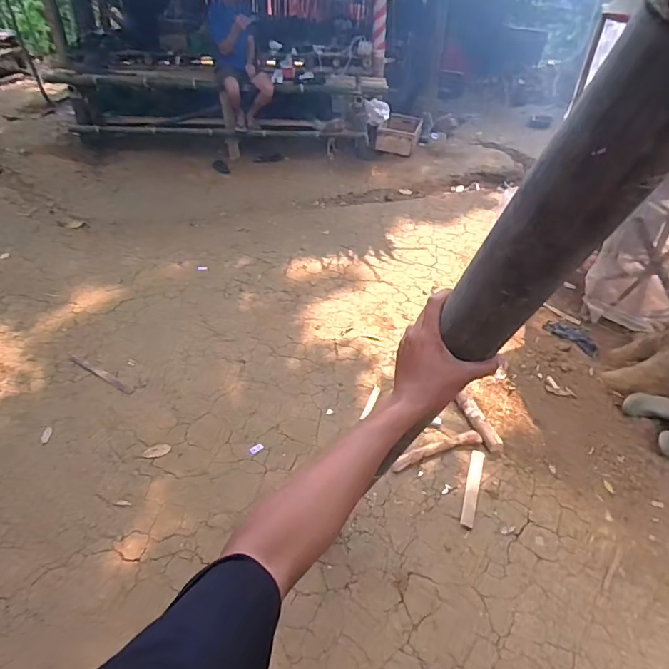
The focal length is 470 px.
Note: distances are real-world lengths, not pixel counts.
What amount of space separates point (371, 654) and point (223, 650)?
1286 millimetres

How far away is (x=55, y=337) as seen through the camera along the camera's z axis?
2.484 m

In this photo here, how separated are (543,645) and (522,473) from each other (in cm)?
59.5

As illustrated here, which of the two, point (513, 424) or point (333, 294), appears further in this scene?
point (333, 294)

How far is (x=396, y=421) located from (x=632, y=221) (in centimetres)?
236.1

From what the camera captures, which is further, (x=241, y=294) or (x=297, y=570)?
(x=241, y=294)

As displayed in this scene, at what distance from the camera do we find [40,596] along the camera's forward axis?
57.61 inches

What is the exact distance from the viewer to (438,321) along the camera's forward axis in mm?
537

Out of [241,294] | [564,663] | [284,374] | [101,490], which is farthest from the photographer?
[241,294]

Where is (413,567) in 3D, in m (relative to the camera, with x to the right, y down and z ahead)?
(0.257, 0.760, 1.545)

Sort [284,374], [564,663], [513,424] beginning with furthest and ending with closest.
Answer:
1. [284,374]
2. [513,424]
3. [564,663]

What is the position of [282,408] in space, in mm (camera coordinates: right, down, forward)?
(-232, 326, 2094)

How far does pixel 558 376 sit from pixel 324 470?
6.790 feet

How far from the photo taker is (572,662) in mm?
1335

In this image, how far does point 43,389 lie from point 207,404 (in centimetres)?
76.3

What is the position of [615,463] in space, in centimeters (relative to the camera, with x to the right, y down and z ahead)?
(111.1, 50.8, 187.0)

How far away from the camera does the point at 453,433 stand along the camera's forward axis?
6.403 ft

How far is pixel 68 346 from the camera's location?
2442mm

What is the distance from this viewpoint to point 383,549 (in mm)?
1588

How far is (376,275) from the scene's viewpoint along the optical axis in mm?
2950

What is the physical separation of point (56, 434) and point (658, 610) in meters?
2.190

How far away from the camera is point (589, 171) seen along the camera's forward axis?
316mm

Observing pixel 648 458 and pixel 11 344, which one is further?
pixel 11 344
